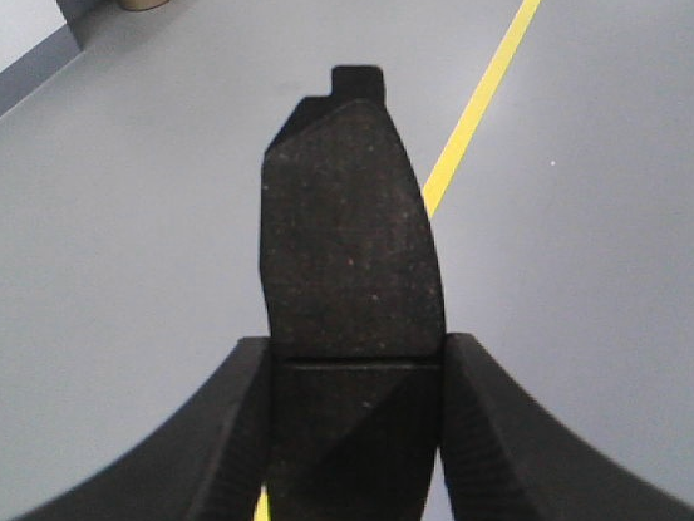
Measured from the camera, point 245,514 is 0.10 m away.
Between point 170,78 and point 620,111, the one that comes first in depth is point 620,111.
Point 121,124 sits 2.03 m from the camera.
